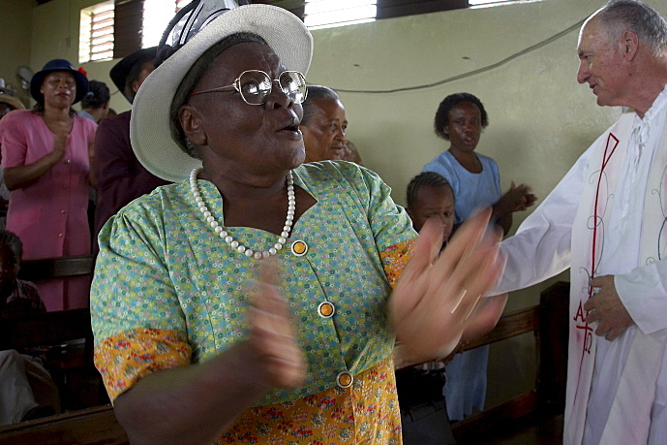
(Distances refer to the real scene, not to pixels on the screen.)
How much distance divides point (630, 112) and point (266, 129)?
206 centimetres

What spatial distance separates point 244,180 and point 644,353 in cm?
182

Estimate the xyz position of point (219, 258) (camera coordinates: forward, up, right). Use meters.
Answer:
(1.22, -0.06, -0.20)

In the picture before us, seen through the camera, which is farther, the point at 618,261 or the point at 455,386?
the point at 455,386

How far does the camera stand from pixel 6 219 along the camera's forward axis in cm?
454

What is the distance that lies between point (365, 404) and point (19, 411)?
7.94ft

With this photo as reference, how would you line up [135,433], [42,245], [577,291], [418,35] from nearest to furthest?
[135,433], [577,291], [42,245], [418,35]

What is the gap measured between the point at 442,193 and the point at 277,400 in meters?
2.78

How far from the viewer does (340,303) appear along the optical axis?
1240 mm

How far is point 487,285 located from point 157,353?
541 mm

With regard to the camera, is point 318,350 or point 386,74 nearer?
point 318,350

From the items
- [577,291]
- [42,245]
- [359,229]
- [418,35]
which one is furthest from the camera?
[418,35]

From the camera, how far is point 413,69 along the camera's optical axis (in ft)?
16.8

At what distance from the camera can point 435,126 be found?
184 inches

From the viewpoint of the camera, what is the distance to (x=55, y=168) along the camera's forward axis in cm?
409

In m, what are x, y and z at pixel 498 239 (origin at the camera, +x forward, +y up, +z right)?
(1.29, -0.03, 0.30)

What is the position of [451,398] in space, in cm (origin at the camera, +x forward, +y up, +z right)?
(430, -104, 70)

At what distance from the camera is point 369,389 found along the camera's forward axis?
130 cm

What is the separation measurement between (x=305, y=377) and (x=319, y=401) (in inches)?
2.2

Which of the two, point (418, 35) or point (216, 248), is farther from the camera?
point (418, 35)

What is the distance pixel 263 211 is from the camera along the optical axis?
1.34 meters

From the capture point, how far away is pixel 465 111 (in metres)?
4.42

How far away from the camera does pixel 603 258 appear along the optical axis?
110 inches
